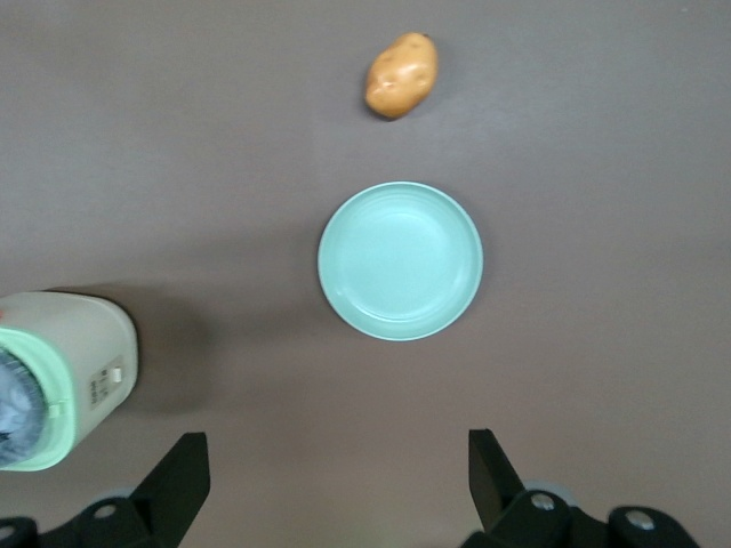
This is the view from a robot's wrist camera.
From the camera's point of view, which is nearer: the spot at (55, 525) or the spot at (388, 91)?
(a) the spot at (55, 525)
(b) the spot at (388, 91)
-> (b) the spot at (388, 91)
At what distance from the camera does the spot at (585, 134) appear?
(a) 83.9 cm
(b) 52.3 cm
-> (b) 52.3 cm
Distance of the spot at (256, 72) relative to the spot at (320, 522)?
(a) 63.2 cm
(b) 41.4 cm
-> (a) 63.2 cm
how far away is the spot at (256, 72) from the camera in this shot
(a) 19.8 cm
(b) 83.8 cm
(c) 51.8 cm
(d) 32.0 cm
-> (c) 51.8 cm
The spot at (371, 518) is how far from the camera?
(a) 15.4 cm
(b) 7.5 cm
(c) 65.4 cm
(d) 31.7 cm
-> (c) 65.4 cm
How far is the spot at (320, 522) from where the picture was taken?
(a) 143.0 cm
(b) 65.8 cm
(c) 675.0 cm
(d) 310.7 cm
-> (b) 65.8 cm
